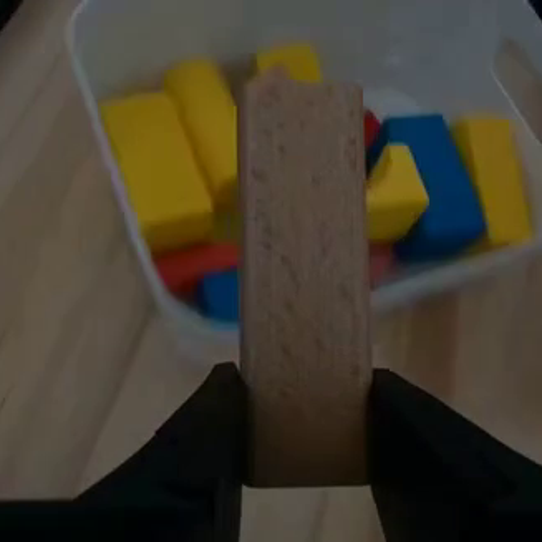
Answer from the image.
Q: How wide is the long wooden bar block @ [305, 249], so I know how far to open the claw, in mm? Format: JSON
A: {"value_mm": 21}
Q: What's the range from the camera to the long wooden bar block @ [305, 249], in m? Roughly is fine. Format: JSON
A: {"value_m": 0.09}
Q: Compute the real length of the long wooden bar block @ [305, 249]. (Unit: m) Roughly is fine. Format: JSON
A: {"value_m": 0.07}
